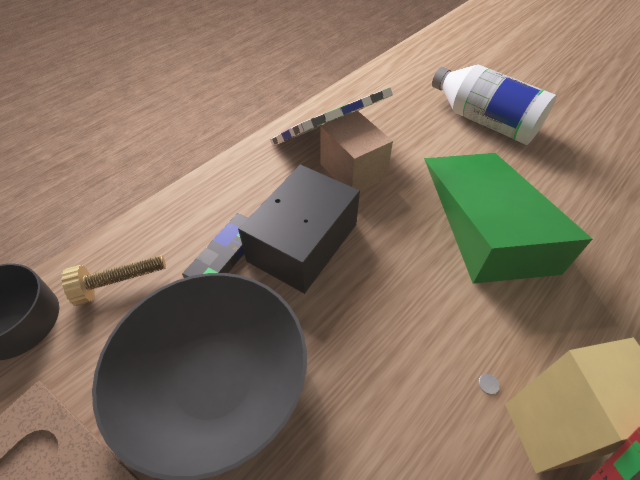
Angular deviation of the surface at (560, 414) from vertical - 0 deg
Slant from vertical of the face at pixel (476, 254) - 0 deg
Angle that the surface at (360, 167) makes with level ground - 90 deg
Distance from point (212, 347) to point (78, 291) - 141mm
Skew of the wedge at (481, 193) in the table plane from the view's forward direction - 6 deg
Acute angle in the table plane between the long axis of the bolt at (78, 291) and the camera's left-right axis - 20 deg
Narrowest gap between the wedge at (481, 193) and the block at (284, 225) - 108mm
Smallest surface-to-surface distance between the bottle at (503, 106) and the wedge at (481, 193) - 29mm
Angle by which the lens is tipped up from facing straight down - 37 deg
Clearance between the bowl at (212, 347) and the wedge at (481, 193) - 190mm
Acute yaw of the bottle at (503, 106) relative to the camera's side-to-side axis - 41 deg
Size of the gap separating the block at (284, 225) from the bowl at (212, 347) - 32mm
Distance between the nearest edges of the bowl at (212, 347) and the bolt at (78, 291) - 47mm
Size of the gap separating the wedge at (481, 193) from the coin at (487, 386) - 97mm
